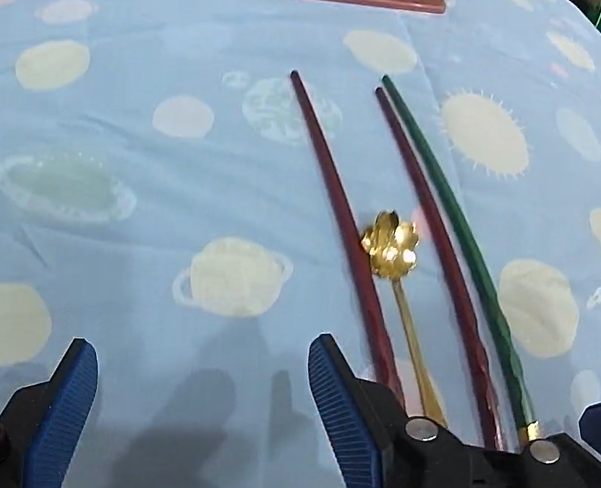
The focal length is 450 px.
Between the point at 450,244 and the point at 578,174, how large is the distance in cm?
13.8

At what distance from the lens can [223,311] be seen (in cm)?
16.0

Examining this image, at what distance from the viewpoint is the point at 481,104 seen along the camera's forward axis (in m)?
0.260

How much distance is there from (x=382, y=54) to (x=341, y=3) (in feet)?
0.217

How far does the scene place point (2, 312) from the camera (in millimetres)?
137

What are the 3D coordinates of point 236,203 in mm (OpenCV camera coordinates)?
(-27, -17, 185)

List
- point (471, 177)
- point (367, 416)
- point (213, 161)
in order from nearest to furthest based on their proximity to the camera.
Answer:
point (367, 416)
point (213, 161)
point (471, 177)

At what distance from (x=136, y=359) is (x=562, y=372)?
186 mm

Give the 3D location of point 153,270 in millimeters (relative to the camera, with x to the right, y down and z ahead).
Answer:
(-55, 10, 161)

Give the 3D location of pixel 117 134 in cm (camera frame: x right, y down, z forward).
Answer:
(-8.4, -5.1, 19.0)

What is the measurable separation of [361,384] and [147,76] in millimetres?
193

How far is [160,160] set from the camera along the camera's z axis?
7.40 inches

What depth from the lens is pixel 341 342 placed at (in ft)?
0.539

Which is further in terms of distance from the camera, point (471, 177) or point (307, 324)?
point (471, 177)

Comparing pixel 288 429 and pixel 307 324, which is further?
pixel 307 324

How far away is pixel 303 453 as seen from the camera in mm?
140

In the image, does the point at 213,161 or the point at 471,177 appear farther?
the point at 471,177

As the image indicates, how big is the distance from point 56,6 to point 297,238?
0.233m

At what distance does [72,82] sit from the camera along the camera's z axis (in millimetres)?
203

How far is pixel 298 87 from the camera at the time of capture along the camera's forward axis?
0.230 metres

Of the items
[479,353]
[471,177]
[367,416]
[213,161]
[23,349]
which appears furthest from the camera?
[471,177]

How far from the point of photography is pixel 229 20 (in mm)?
255

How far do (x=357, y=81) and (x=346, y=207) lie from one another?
0.309 feet
